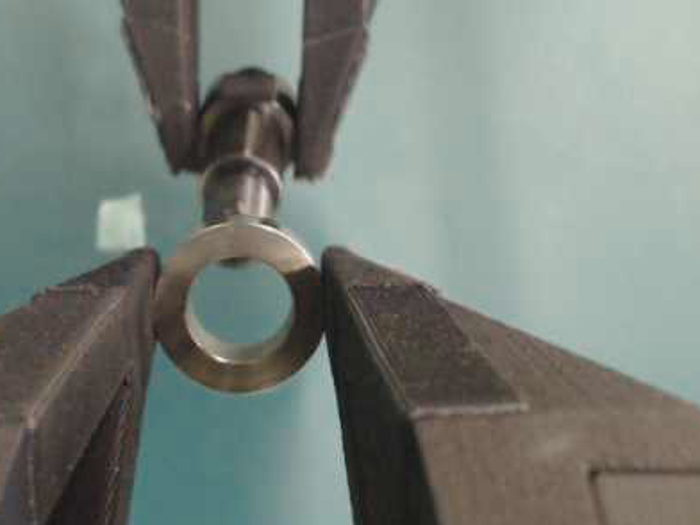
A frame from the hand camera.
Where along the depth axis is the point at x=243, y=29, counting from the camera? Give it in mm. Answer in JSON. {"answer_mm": 318}
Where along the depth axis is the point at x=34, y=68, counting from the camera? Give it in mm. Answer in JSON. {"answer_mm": 304}
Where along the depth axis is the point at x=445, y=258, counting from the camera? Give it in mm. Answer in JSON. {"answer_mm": 297}
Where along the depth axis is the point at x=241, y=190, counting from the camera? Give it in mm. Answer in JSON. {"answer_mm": 160}
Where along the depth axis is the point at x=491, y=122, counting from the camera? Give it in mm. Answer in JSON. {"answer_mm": 321}
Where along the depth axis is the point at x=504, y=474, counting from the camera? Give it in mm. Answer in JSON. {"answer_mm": 79}
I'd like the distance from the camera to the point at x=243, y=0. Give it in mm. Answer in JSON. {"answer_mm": 323}
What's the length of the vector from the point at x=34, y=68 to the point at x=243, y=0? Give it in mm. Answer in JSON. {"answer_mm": 63}
